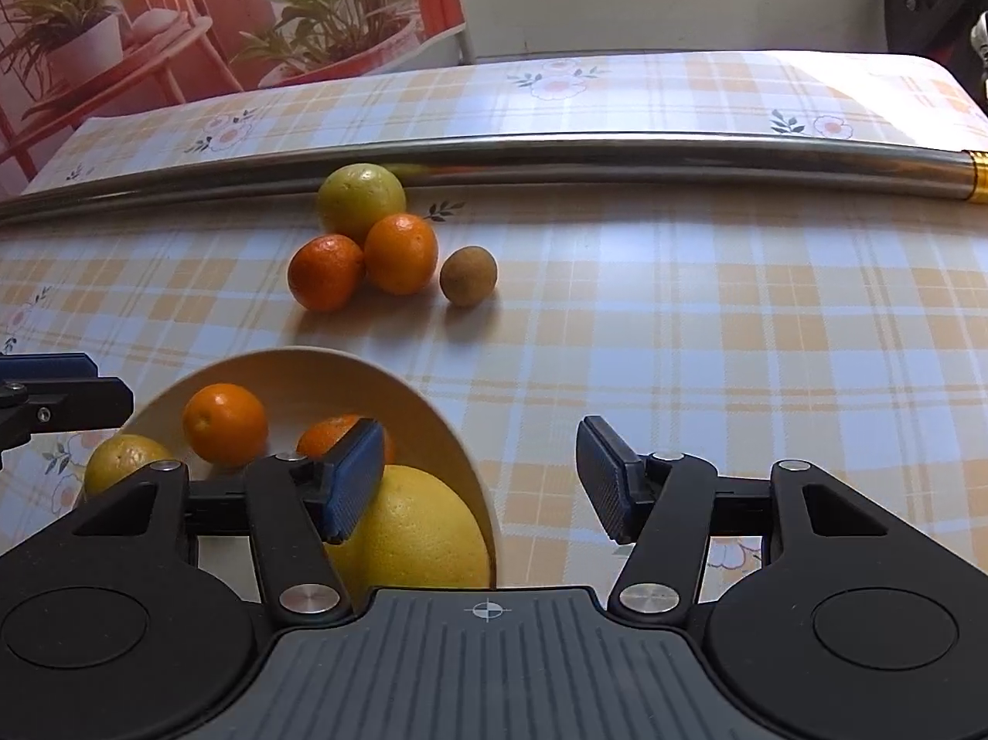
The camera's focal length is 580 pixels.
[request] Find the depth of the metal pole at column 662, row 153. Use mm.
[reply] around 275 mm
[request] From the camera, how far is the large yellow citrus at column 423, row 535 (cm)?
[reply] around 15.0 cm
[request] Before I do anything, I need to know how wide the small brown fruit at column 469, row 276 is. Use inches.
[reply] around 1.1 in
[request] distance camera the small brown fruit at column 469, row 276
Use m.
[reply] around 0.253 m
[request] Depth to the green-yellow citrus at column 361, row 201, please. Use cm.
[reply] around 27.9 cm
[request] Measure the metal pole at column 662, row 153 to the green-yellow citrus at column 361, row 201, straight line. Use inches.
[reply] around 6.0 in
